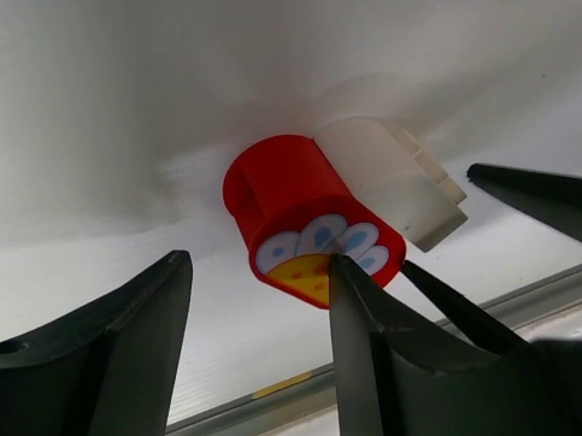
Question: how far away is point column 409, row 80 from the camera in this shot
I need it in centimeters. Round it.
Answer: 15cm

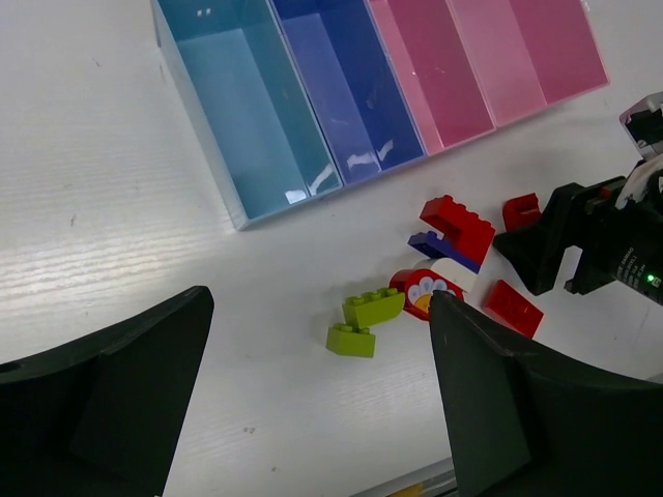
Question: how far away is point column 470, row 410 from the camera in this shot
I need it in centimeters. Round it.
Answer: 10cm

